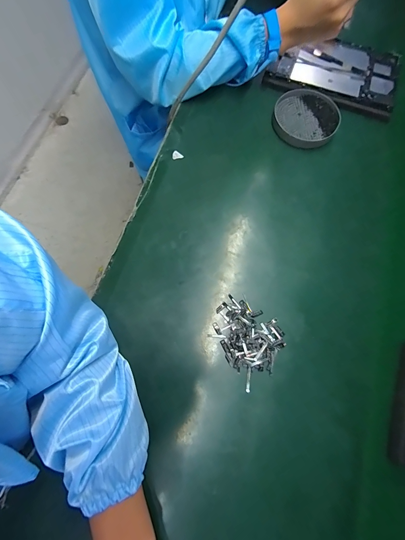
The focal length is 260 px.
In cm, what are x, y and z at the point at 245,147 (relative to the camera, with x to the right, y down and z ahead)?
(7.5, -21.4, 45.5)

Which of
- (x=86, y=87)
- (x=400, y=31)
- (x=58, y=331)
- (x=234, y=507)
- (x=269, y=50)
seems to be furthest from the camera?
(x=86, y=87)

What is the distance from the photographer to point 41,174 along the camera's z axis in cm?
134.1

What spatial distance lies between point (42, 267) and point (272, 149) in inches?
16.12

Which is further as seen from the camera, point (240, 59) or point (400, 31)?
point (400, 31)

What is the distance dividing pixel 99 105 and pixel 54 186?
21.37 inches

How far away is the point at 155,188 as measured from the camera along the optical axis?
422 mm

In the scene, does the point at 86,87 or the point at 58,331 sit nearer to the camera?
the point at 58,331

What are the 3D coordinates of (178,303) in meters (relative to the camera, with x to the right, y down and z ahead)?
(-0.034, 0.048, 0.367)

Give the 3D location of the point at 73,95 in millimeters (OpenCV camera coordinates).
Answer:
(-727, -982, 1498)

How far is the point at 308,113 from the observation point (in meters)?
0.47

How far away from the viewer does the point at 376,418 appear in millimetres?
331

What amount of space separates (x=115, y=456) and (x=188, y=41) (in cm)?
58.8

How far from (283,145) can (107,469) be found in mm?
518

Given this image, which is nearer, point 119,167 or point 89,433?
point 89,433

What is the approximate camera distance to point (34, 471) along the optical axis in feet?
0.80

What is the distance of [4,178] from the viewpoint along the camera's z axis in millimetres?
1301

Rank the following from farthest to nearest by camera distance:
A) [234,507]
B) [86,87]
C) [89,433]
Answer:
[86,87], [234,507], [89,433]

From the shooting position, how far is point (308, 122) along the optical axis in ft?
1.52

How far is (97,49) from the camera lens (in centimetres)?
55.2

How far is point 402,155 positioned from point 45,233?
1.31m

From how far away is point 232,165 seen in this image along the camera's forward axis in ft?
1.46

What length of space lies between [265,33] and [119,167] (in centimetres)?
108.4
